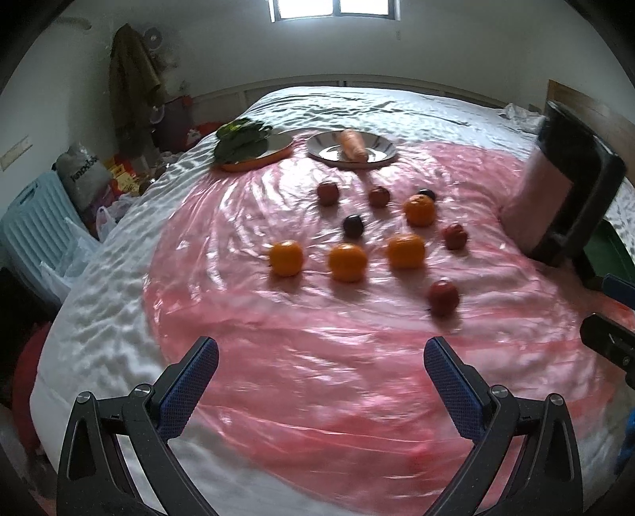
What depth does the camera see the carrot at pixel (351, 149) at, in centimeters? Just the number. 40.3
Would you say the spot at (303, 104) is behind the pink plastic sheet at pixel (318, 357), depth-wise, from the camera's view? Yes
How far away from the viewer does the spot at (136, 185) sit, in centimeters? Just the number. 119.1
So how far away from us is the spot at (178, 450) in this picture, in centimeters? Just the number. 12.8
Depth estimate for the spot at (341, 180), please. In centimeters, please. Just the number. 37.2
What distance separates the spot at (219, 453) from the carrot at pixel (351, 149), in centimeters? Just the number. 46.5
